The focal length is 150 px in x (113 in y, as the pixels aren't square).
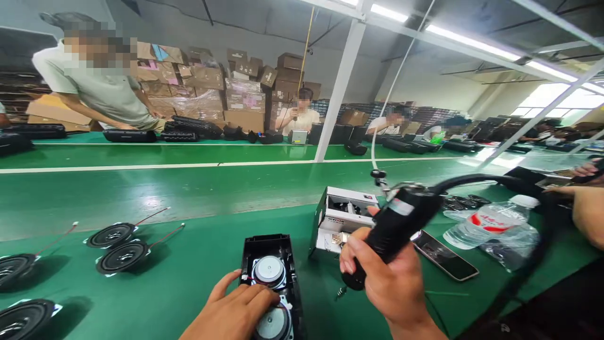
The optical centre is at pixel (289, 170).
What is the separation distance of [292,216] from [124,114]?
5.217 ft

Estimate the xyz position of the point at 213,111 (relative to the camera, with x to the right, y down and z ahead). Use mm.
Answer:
(-1445, -1506, 2835)

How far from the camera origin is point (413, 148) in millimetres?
1339

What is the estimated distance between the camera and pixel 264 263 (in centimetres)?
27.8

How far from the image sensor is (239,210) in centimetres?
45.8

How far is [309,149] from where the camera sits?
4.387 ft

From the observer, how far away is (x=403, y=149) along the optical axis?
1.383 m

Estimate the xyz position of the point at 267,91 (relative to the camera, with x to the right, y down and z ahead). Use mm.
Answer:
(-458, -2248, 3167)

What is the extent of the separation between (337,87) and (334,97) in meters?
0.054

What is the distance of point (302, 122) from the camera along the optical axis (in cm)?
153.6

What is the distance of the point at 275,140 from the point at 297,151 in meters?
0.224

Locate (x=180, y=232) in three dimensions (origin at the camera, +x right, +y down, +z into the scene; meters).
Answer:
(-0.269, 0.205, 0.366)

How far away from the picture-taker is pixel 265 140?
1.221 m

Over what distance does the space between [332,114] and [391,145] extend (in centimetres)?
102.5

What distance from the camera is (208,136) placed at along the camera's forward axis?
1.190 meters

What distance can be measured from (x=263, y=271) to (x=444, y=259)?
591 millimetres

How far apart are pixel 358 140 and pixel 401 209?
135.2 cm

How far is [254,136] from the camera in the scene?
4.044 feet
